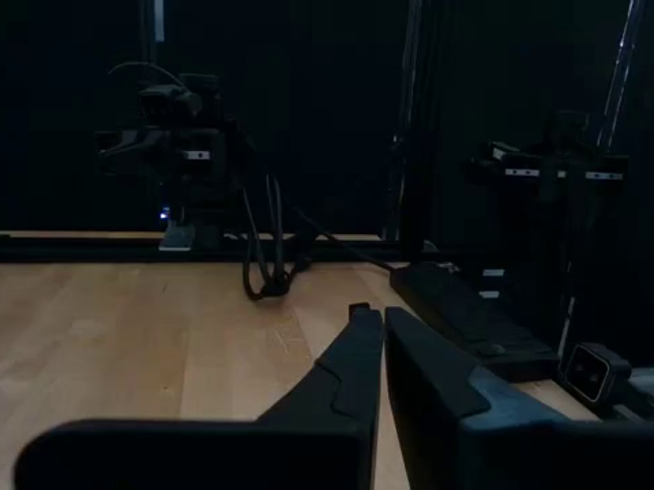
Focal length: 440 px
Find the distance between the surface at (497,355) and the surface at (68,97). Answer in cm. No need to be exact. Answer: 106 cm
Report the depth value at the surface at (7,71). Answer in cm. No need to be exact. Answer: 100 cm
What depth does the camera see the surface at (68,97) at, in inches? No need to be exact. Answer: 40 in
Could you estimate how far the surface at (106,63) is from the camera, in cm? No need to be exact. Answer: 102 cm
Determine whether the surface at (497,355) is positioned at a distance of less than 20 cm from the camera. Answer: no
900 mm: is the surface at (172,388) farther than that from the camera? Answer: no
